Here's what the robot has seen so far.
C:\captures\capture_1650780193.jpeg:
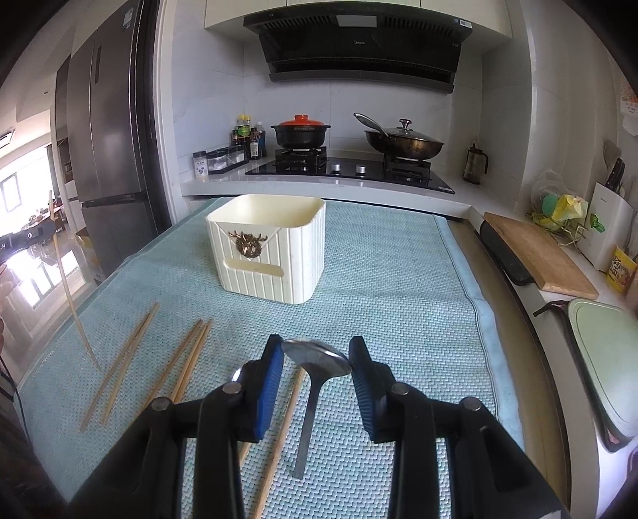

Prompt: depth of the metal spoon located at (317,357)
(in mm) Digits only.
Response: 107

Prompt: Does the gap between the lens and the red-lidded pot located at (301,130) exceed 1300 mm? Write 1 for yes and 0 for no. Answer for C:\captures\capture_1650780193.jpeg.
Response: 0

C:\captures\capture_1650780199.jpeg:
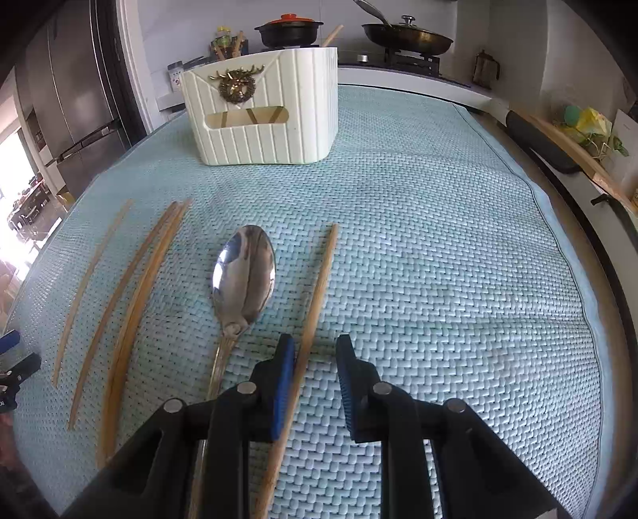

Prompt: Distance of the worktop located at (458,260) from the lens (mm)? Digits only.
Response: 160

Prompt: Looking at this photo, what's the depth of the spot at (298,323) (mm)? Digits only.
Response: 137

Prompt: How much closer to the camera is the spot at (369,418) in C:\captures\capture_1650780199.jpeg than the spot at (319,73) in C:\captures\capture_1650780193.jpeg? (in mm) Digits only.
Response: 794

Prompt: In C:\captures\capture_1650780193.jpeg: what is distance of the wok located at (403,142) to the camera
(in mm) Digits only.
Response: 721

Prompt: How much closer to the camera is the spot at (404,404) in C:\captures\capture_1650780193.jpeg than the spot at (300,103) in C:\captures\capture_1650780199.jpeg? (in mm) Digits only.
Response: 118

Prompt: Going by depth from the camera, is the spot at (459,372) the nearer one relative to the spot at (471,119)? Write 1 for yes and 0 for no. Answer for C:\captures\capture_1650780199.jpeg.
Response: 1

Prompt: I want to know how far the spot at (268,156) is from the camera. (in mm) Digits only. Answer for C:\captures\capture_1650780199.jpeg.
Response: 236

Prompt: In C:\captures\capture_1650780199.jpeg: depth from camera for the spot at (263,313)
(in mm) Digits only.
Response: 142

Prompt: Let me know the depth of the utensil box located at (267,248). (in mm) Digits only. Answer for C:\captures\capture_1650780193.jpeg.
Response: 315

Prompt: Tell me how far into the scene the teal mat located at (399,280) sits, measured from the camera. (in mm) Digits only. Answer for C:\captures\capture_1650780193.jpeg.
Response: 418

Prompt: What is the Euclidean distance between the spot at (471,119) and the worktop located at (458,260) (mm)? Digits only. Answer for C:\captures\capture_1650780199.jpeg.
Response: 471

